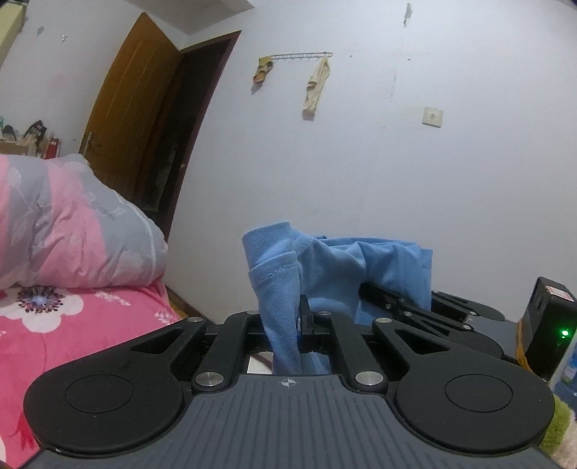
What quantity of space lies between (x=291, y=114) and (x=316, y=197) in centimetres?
46.2

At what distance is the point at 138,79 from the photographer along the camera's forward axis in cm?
154.6

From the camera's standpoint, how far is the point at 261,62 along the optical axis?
132.2 centimetres

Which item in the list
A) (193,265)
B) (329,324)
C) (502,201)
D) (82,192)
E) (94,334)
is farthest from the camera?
(193,265)

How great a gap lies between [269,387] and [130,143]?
224.8 cm

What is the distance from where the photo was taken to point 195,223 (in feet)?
5.184

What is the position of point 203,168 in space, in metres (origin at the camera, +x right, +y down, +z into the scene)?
(-0.534, -0.431, 1.575)

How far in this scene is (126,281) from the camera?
602 millimetres

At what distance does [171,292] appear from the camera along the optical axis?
1.672m

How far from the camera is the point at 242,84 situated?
57.35 inches

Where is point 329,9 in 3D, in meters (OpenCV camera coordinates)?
(0.229, -1.346, 1.154)

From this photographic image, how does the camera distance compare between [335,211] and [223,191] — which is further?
[223,191]

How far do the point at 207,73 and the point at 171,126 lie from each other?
0.525m

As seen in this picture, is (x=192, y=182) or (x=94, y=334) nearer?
(x=94, y=334)

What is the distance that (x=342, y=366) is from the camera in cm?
7.5

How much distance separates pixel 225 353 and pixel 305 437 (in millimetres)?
38

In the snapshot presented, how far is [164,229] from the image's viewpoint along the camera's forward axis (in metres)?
1.766

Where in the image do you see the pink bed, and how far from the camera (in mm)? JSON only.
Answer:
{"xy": [72, 324], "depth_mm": 385}
